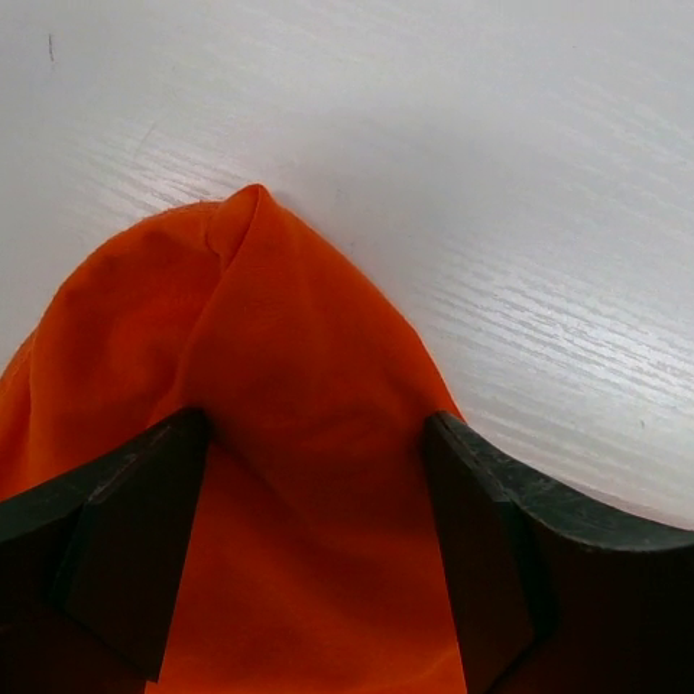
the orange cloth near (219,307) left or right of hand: left
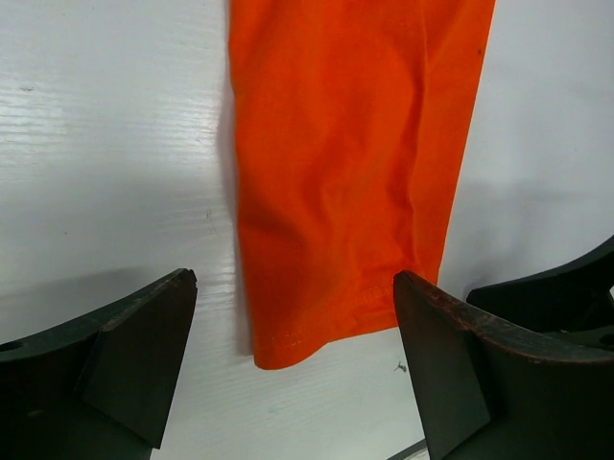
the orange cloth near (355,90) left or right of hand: right
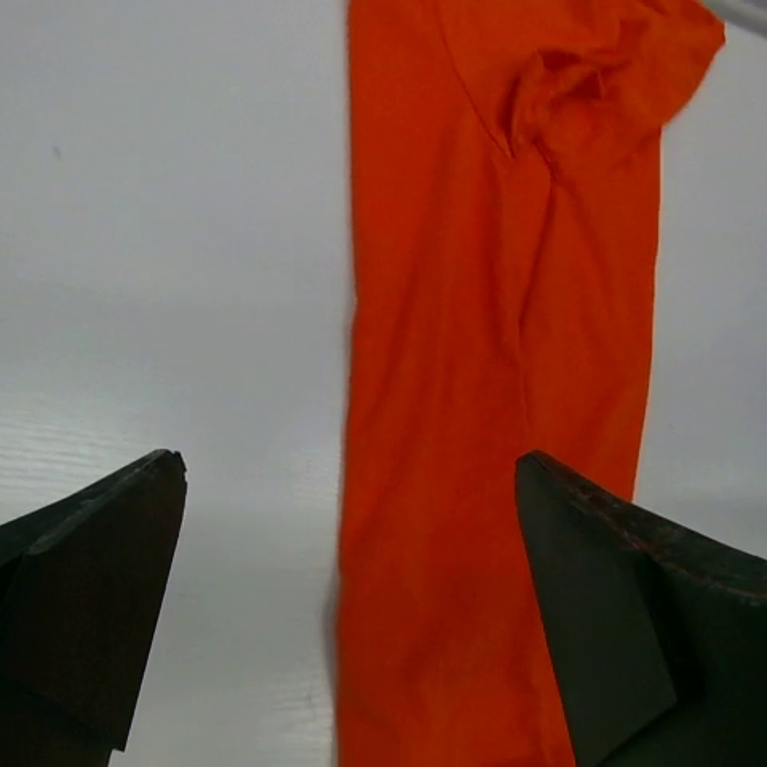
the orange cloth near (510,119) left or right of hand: right
